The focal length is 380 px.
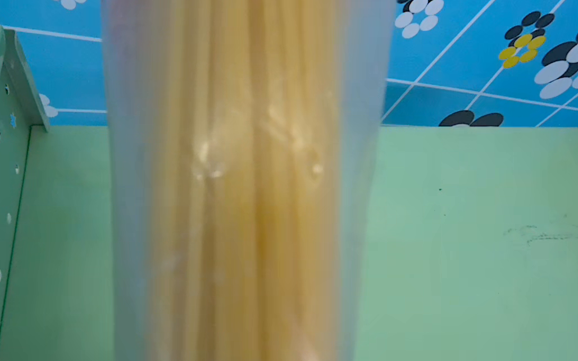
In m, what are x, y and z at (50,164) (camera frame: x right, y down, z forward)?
(-0.150, -0.010, 0.217)

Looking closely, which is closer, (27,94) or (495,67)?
(27,94)

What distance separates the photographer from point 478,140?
348 mm

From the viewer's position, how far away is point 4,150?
180 mm

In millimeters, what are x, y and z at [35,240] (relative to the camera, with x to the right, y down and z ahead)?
(-143, 31, 193)

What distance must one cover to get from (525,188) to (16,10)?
503 mm

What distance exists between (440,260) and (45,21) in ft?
1.422

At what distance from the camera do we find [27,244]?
0.624 ft

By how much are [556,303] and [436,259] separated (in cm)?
8.4

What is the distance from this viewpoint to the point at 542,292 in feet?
0.933

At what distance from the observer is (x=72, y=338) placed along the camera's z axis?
177mm

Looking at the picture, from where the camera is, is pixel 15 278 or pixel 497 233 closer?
pixel 15 278

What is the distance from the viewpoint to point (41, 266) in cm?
18.7

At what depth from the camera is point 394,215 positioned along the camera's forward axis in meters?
0.279

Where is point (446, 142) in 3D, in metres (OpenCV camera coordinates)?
(0.125, -0.029, 0.334)

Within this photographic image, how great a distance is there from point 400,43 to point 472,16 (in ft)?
0.279

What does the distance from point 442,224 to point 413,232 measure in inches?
1.06

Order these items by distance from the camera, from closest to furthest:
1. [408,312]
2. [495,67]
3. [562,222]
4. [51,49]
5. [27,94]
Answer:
[27,94]
[408,312]
[562,222]
[51,49]
[495,67]

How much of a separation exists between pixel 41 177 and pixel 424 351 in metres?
0.248

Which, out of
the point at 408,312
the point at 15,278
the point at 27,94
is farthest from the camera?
the point at 408,312

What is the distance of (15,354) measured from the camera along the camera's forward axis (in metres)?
0.165

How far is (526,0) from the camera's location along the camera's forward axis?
0.500m
